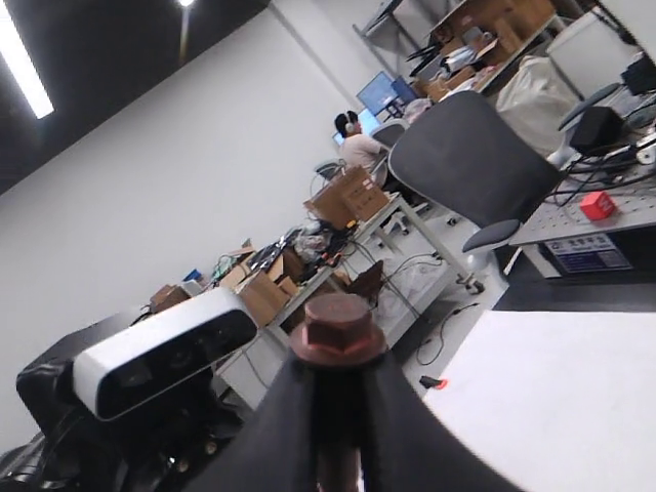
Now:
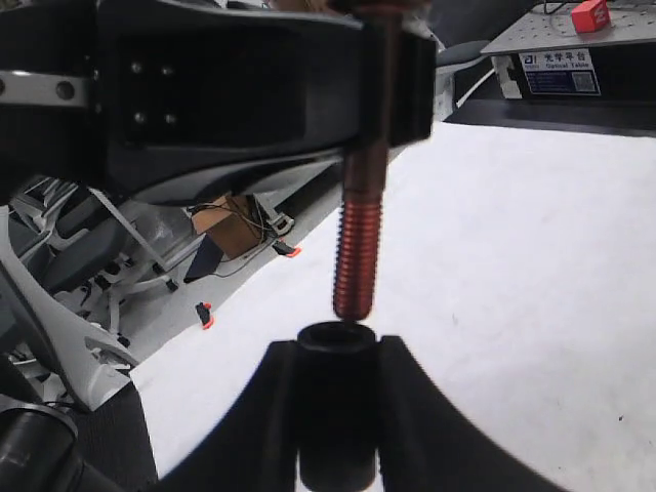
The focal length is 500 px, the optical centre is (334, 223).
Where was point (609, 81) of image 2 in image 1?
[635, 257]
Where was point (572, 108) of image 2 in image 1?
[609, 285]
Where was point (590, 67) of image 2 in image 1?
[612, 246]
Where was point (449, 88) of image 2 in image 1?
[492, 260]
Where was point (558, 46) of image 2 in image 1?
[577, 234]
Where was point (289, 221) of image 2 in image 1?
hidden
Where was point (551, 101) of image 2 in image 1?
[589, 280]
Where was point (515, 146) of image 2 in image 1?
[566, 331]
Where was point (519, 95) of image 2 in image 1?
[557, 274]
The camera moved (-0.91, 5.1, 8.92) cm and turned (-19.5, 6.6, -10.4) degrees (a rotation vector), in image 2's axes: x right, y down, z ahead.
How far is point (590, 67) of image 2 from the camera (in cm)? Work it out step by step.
In image 1: (612, 246)
Lens distortion: small
Without the rotation = (612, 246) rotated by (19.5, -6.6, 10.4) degrees = (554, 120)
Parallax in y = 120 − 67 = 53 px
Pixels from centre = 120 − 223 = -103 px
Depth = (focal length × move down − pixels from centre × move ahead) ÷ parallax = (500 × 5.1 − (-103) × 8.92) ÷ 53 = (2550 − (-918.76)) ÷ 53 = 3468.76 ÷ 53 = 65.4 cm
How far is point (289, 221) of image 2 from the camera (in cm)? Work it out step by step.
In image 1: hidden, so can't triangulate
Depth by eye ≈ 248.6 cm
